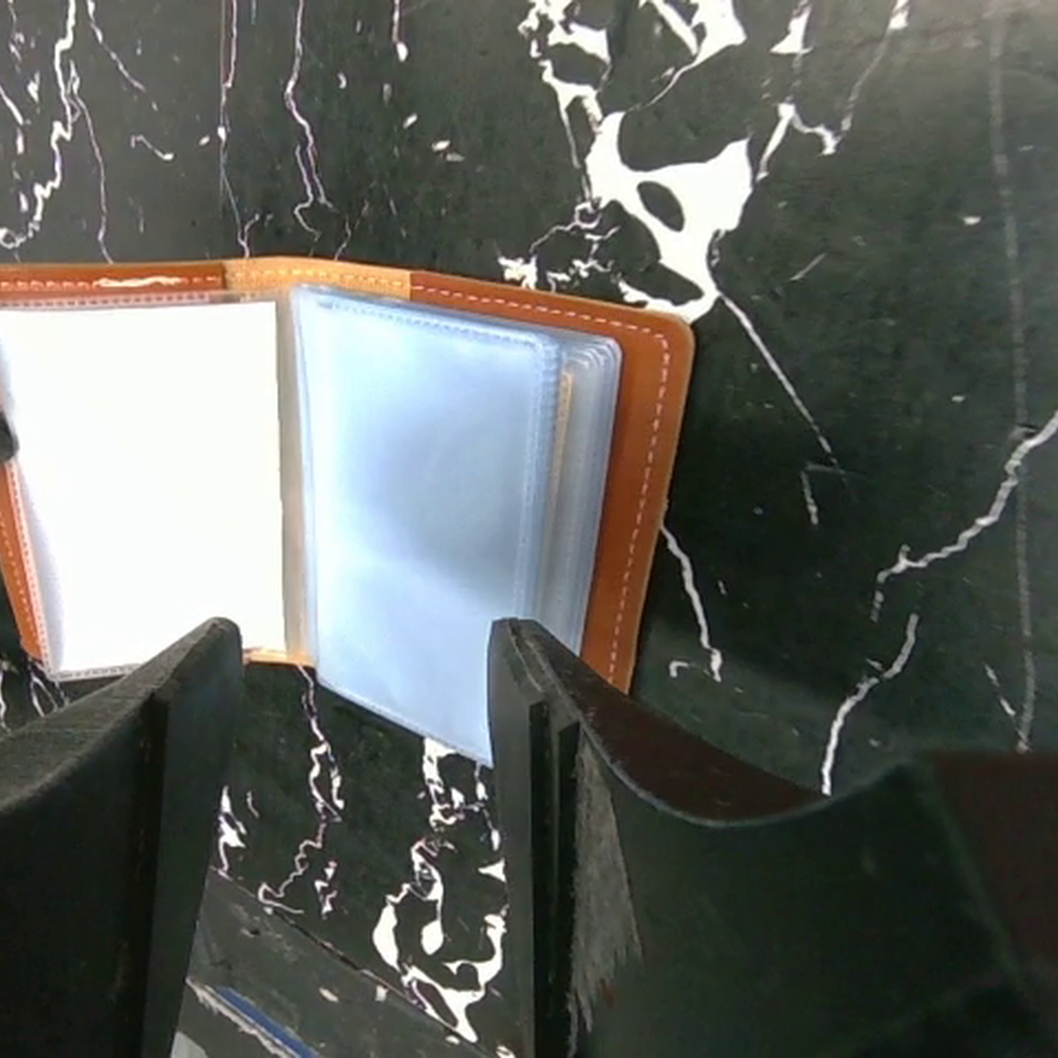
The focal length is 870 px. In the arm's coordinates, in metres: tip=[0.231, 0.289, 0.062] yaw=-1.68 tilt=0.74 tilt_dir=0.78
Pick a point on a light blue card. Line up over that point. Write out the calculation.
Light blue card: at (419, 521)
Spot straight below the gripper: (461, 564)
Offset right in the picture ≈ -0.010 m
Offset up in the picture ≈ 0.007 m
Picture right, in the arm's axes = (cos(yaw), sin(yaw)) = (cos(-1.68), sin(-1.68)) = (-0.109, -0.994)
Picture up, in the arm's axes = (-sin(yaw), cos(yaw)) = (0.994, -0.109)
Move = offset right * picture right + offset up * picture up = -0.010 * (-0.109, -0.994) + 0.007 * (0.994, -0.109) = (0.008, 0.009) m
Goal = tip + move = (0.231, 0.289) + (0.008, 0.009) = (0.239, 0.298) m
Length of the move = sqrt(0.008^2 + 0.009^2) = 0.012 m
Already lined up (within 0.02 m)? 0.012 < 0.02, so yes
